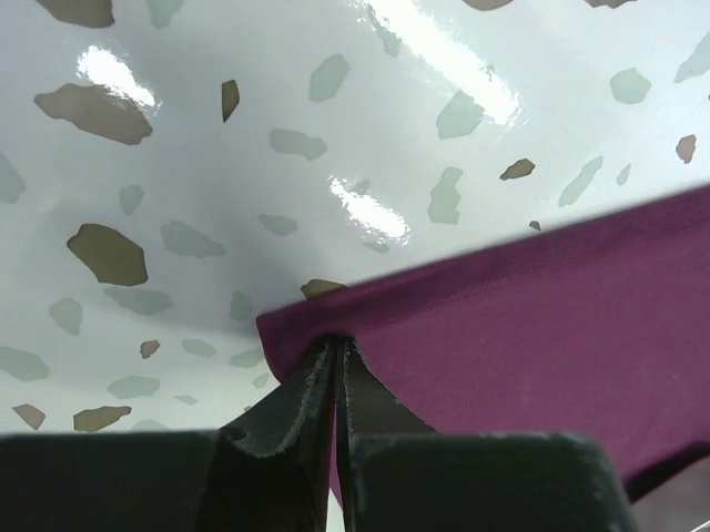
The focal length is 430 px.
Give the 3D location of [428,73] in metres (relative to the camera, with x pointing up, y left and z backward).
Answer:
(0.046, -0.016, -0.101)

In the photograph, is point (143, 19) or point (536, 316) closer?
point (143, 19)

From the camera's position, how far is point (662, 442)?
0.280m

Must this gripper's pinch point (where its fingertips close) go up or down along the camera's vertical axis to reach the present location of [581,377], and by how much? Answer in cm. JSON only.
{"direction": "down", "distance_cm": 2.7}

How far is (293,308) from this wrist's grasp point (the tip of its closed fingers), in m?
0.021

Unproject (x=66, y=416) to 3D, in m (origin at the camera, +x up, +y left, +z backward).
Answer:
(-0.049, 0.100, -0.144)

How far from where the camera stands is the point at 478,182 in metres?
0.124

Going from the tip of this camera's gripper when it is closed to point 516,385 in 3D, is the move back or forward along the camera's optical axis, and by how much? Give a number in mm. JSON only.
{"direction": "forward", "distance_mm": 44}

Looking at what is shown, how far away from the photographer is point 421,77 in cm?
10.1

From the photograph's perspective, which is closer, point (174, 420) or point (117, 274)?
point (117, 274)

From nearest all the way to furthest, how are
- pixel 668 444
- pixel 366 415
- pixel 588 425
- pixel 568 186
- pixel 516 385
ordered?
pixel 366 415 < pixel 568 186 < pixel 516 385 < pixel 588 425 < pixel 668 444

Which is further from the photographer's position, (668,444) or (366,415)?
(668,444)

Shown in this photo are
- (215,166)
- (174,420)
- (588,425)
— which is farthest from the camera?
(588,425)

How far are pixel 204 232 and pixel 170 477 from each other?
0.091 metres

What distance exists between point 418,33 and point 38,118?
83mm

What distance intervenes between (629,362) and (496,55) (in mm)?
171

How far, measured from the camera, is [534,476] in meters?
0.032

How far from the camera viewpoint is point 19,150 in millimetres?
92

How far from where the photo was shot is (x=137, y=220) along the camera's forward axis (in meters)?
0.107

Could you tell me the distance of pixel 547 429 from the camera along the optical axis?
227 millimetres

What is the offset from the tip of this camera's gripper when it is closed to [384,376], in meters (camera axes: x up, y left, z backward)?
(-0.016, -0.017, -0.017)

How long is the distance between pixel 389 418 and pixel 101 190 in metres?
0.084

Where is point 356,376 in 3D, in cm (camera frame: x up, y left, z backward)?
(-2.6, 0.1, -10.5)

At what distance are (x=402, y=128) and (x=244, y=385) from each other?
0.340ft

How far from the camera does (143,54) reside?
0.086 meters

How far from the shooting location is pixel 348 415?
0.083m

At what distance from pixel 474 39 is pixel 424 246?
5.8cm
